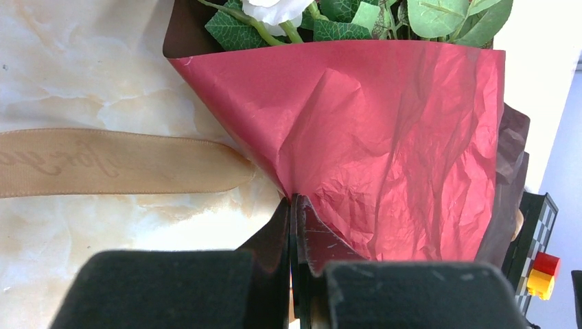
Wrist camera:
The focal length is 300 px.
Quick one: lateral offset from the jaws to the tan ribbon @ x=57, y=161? To line the gripper up with the tan ribbon @ x=57, y=161, it needs to move 8.9 cm to the left.
